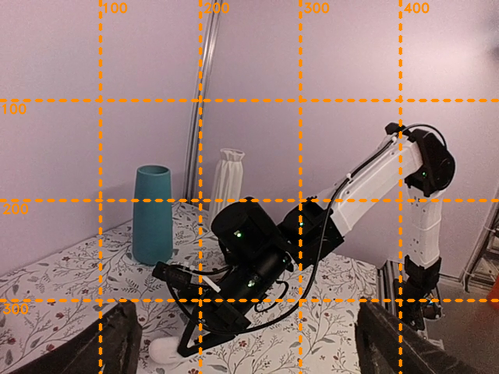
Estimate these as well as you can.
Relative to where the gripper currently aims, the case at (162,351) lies 11.6 cm left and 24.9 cm down.
